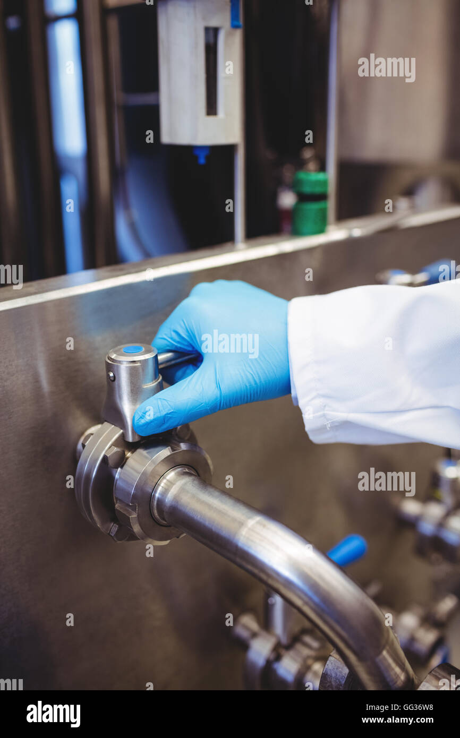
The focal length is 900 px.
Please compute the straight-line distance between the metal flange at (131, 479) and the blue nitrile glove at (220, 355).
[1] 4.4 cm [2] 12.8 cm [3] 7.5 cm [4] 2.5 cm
2
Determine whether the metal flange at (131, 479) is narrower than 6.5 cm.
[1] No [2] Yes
1
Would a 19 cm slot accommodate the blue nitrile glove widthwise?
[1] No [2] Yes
2
